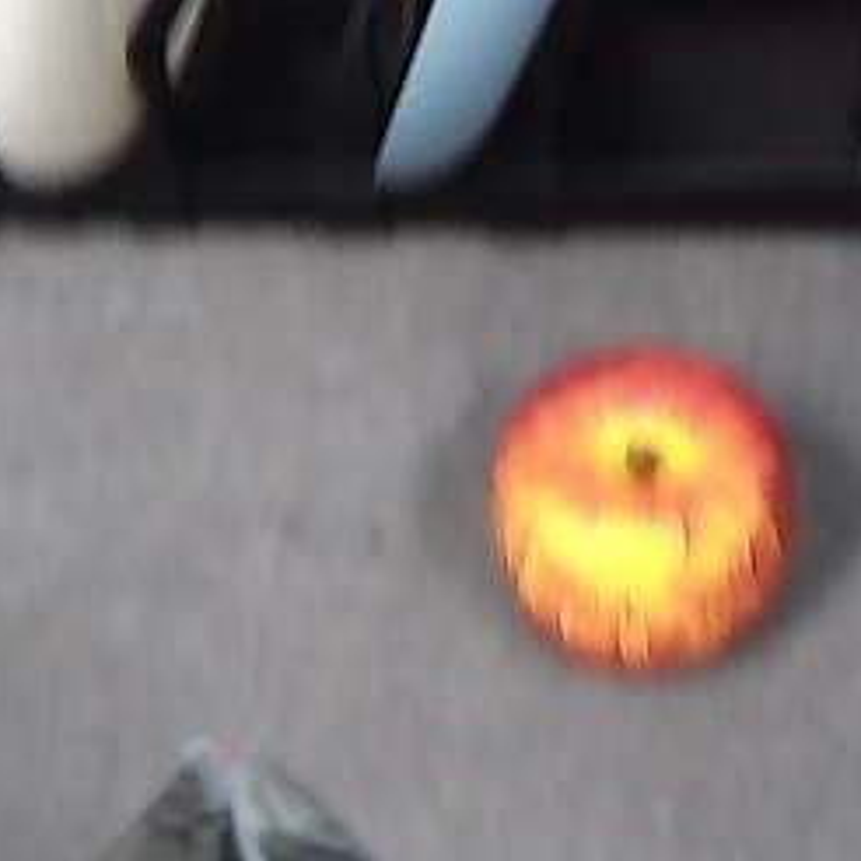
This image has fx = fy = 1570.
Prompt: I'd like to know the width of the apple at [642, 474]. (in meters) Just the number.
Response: 0.064

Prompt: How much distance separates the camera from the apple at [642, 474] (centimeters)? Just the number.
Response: 35.0

